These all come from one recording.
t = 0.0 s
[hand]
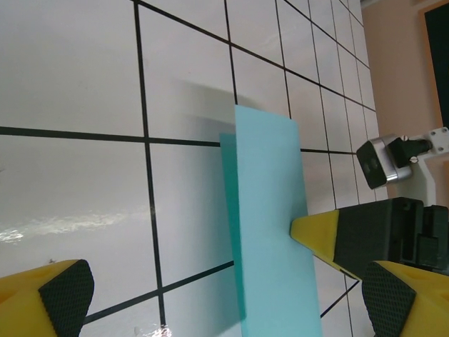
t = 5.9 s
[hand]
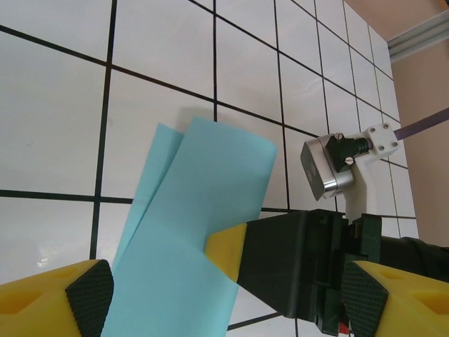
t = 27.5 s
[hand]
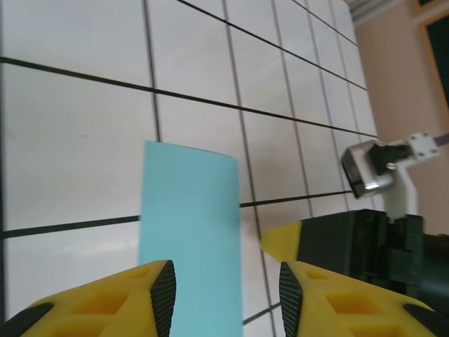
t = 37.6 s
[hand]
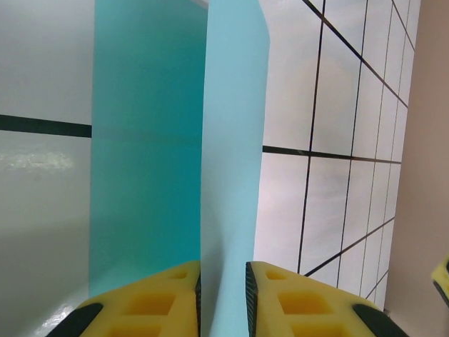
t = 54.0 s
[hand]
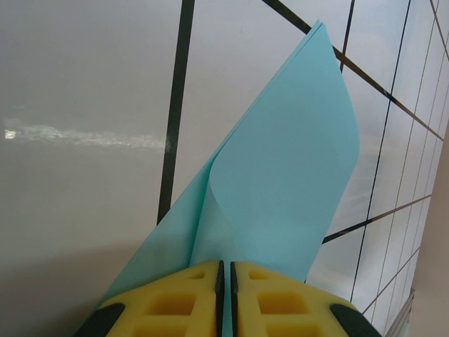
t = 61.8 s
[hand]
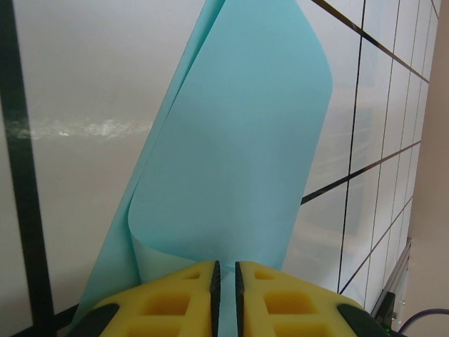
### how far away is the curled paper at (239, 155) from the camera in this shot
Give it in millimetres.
106 millimetres

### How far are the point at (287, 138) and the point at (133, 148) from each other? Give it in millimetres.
80 millimetres

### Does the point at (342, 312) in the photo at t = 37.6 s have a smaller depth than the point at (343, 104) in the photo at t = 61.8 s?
Yes

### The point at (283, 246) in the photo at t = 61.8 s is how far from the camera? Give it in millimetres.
141 millimetres

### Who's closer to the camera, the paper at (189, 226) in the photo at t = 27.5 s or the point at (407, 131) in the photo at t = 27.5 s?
The paper at (189, 226) in the photo at t = 27.5 s

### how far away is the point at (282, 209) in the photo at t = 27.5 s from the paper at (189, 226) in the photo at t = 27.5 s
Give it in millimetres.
124 millimetres

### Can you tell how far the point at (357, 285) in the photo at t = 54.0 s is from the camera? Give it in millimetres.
241 millimetres

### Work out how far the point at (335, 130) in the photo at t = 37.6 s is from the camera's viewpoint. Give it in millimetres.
249 millimetres

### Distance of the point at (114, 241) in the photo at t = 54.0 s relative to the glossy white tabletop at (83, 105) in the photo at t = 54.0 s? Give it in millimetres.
33 millimetres

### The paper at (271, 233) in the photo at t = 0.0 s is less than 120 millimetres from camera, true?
No

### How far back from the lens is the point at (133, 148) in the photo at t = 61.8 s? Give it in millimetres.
72 millimetres

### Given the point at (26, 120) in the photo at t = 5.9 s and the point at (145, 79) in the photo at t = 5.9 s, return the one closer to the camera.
The point at (26, 120) in the photo at t = 5.9 s

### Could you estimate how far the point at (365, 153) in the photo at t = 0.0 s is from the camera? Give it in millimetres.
259 millimetres

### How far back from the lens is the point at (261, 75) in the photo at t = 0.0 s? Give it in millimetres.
304 millimetres

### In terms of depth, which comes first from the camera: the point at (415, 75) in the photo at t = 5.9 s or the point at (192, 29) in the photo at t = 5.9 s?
The point at (192, 29) in the photo at t = 5.9 s

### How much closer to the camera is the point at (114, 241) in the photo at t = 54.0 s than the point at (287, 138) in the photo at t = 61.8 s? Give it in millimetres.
63 millimetres

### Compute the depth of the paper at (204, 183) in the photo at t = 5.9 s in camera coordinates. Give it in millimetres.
238 millimetres

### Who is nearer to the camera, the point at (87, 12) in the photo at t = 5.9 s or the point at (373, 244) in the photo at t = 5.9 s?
The point at (373, 244) in the photo at t = 5.9 s

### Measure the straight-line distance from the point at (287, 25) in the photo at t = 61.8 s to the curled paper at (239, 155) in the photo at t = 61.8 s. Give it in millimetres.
61 millimetres

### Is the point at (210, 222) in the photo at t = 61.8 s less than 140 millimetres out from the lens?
Yes

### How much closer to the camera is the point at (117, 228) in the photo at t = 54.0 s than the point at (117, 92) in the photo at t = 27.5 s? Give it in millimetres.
138 millimetres

